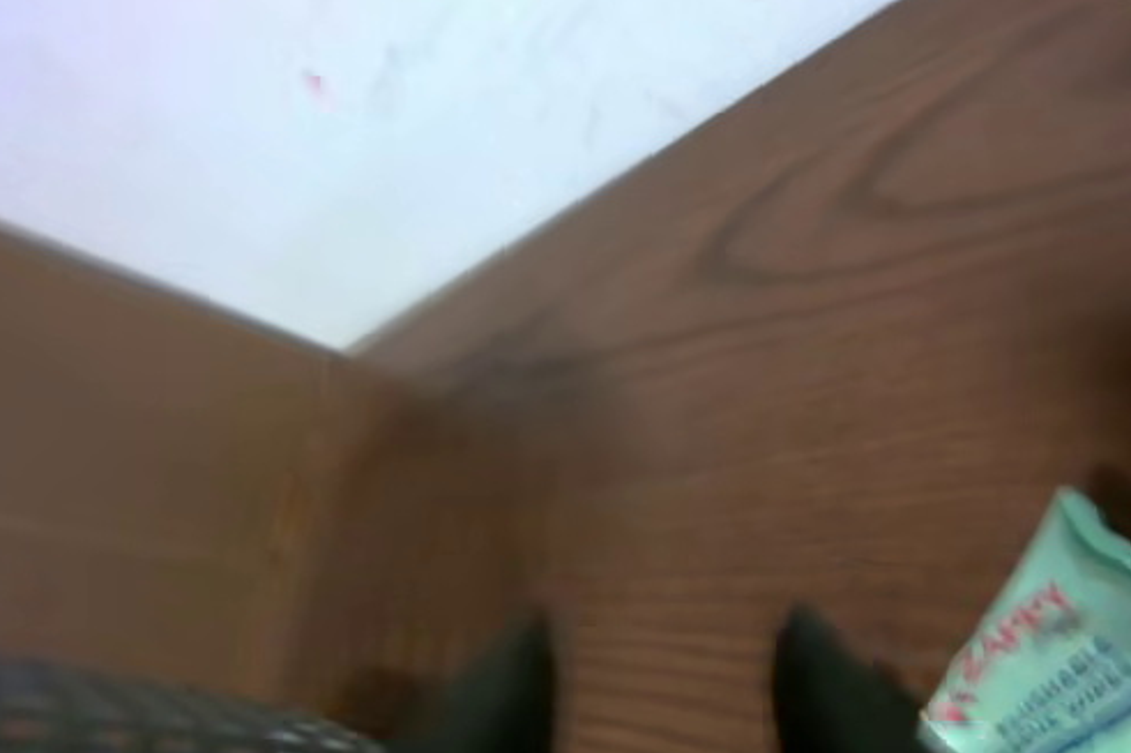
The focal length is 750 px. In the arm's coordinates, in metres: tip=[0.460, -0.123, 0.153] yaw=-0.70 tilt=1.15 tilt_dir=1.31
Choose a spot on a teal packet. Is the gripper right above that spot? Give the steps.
Teal packet: pixel (1120, 691)
Going straight down, the gripper lands at: (1009, 720)
Offset right in the image ≈ 0.024 m
Offset up in the image ≈ 0.004 m
Image right, in the arm's axes = (cos(yaw), sin(yaw)) = (cos(-0.70), sin(-0.70)) = (0.765, -0.644)
Image up, in the arm's axes = (-sin(yaw), cos(yaw)) = (0.644, 0.765)
Move = offset right × image right + offset up × image up = 0.024 × (0.765, -0.644) + 0.004 × (0.644, 0.765) = (0.021, -0.012) m
Target = tip + move = (0.460, -0.123) + (0.021, -0.012) = (0.481, -0.135) m
Length of the move = √(0.021² + (-0.012)²) = 0.024 m
Lined up (within 0.02 m)? 0.024 ≥ 0.02, so no
